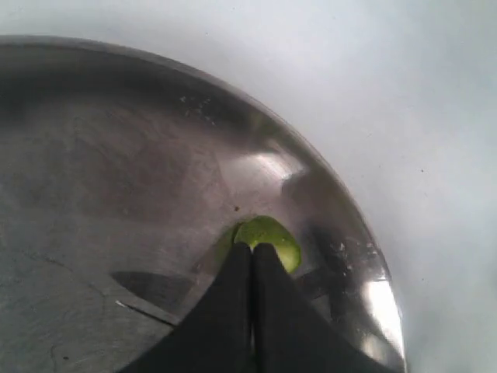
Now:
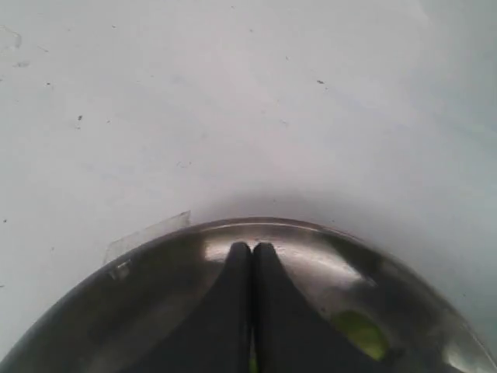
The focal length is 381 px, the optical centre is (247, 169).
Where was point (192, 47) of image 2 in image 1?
out of view
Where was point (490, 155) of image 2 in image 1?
[401, 53]
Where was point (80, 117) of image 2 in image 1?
out of view
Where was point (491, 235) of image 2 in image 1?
[382, 145]
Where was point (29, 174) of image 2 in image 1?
out of view
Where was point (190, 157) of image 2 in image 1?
out of view
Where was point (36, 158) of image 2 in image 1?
out of view
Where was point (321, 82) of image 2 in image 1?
out of view
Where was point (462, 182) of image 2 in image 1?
[366, 79]
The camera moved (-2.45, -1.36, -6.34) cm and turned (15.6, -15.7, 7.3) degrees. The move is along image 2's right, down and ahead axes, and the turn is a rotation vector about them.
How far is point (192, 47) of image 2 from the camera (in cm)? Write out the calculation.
Match in image 1: out of view, so can't triangulate
Depth by eye ~ 26.6 cm
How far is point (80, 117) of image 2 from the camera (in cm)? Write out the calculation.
Match in image 1: out of view, so can't triangulate
Depth by eye ~ 22.6 cm
